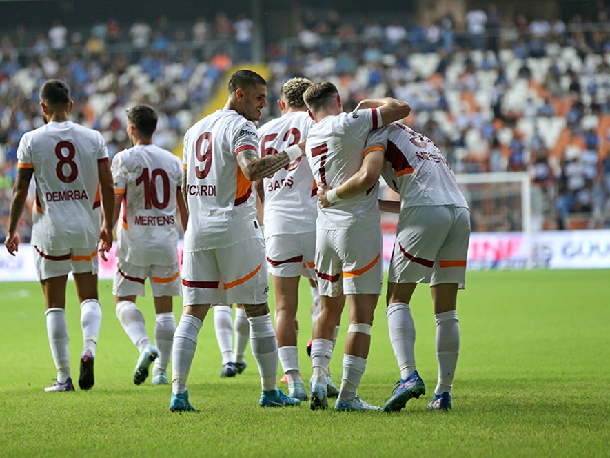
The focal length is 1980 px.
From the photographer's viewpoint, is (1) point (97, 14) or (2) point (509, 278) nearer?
(2) point (509, 278)

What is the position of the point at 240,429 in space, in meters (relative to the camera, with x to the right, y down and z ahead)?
(-0.37, 1.16, 11.48)

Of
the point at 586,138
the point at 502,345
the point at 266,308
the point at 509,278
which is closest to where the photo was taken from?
the point at 266,308

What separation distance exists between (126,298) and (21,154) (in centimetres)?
190

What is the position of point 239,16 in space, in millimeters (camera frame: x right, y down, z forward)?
(-2551, -8283, 77297)

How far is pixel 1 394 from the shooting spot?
15547 mm

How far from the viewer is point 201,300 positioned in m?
12.9

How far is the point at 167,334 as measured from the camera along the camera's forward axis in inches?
661

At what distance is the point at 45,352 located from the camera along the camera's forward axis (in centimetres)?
2195

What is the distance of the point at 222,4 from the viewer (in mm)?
77917

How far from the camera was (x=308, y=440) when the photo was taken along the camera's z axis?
34.9 ft

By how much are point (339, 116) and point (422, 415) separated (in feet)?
6.56

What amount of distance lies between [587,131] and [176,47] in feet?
63.4

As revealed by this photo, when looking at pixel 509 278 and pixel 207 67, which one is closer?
pixel 509 278

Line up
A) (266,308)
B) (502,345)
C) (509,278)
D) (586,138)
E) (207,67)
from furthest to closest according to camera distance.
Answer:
(207,67), (586,138), (509,278), (502,345), (266,308)

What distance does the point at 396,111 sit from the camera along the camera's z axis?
12567mm

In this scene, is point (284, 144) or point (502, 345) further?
point (502, 345)

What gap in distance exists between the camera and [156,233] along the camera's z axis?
16.9 metres

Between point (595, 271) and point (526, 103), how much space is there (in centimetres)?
1818

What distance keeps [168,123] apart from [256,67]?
4567 millimetres

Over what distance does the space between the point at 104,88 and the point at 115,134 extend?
206 inches

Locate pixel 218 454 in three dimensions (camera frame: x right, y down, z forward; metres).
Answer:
(-0.44, 1.14, 10.02)

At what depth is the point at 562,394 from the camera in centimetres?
1413
